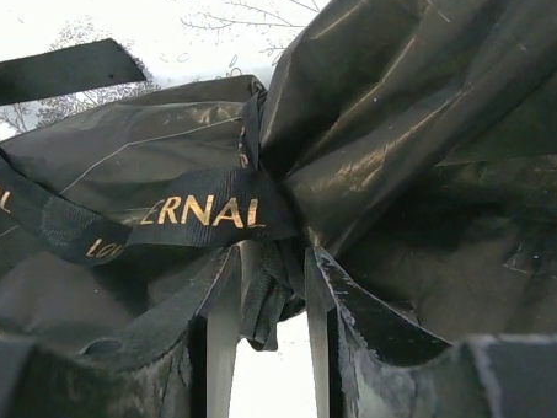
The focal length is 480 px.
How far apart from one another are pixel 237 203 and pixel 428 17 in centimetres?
7.6

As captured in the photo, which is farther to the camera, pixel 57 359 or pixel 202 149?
pixel 202 149

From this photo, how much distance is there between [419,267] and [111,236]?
0.412ft

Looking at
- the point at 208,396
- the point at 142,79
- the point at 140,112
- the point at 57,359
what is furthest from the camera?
the point at 142,79

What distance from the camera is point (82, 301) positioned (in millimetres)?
217

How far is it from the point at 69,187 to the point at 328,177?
121mm

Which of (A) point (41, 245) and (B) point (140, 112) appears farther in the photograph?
(A) point (41, 245)

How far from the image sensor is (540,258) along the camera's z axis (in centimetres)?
15.8

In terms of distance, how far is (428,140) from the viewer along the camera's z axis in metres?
0.137

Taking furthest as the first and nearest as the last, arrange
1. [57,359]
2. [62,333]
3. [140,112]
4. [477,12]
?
[62,333] → [140,112] → [477,12] → [57,359]

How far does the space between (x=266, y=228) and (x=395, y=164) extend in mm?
42

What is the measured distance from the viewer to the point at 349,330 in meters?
0.082

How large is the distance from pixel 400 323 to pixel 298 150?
84 mm

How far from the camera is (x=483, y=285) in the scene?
16.1 centimetres

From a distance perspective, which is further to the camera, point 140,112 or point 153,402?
point 140,112

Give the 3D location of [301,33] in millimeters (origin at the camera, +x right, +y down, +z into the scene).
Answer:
(7, -55, 149)

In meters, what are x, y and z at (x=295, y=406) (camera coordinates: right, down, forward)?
(0.010, 0.113, 0.277)

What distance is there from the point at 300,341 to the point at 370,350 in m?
0.204

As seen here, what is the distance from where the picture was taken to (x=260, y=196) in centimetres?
14.9

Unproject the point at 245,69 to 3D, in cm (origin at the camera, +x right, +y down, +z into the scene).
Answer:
(-1.7, -7.0, 23.8)

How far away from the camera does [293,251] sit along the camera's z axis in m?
0.156

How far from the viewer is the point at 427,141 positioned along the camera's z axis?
0.450ft

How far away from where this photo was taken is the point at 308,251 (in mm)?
144
